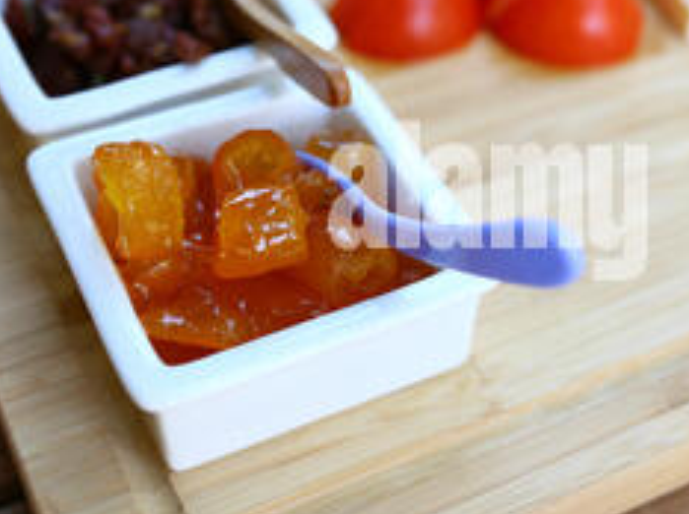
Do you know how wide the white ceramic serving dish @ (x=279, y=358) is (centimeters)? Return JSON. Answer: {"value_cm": 7.8}
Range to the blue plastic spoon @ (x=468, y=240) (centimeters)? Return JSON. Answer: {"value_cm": 34.7}
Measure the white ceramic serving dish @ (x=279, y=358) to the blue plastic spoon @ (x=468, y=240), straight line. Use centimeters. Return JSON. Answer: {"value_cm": 4.0}
